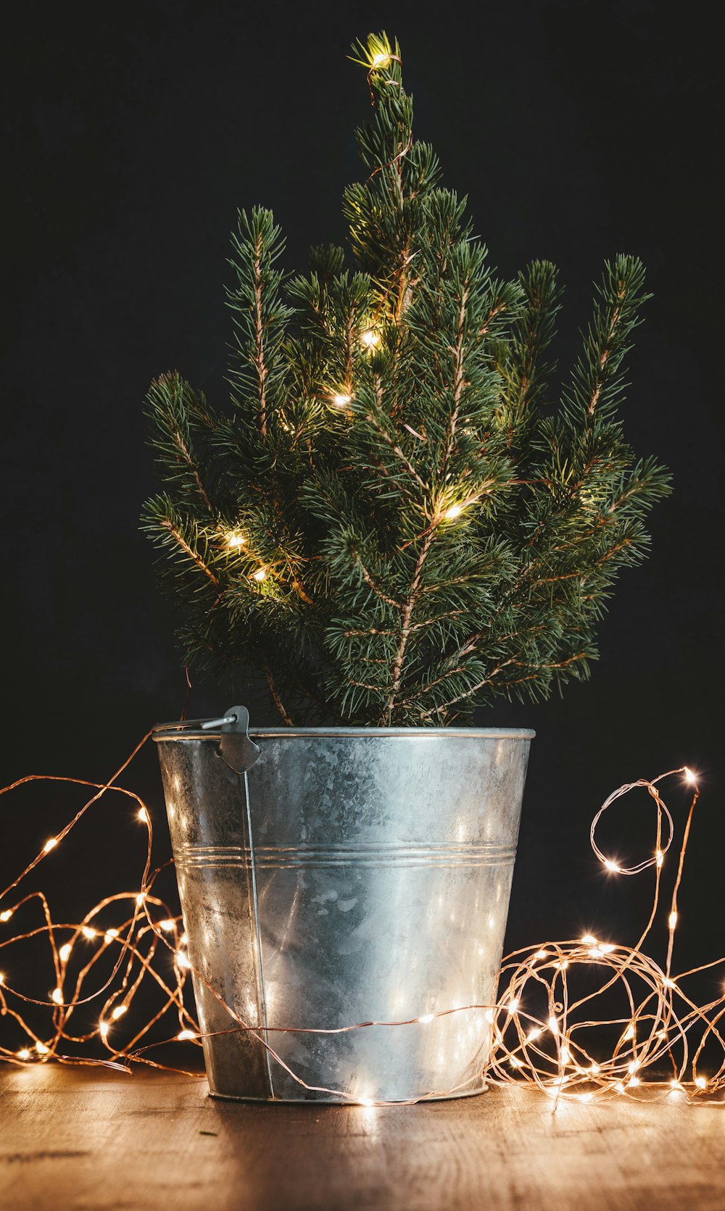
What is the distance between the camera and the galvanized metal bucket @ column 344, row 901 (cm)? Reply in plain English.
I'd estimate 82.1 centimeters.
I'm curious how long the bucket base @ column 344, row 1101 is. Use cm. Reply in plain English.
Best guess, 12.0 centimeters.
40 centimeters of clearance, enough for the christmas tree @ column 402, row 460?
yes
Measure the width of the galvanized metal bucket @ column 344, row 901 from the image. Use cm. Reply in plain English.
It's about 16.1 centimeters across.
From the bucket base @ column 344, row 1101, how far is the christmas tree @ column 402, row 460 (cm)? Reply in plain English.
It's about 27.8 centimeters.
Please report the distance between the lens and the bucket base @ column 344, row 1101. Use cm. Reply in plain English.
Depth: 81.5 centimeters.
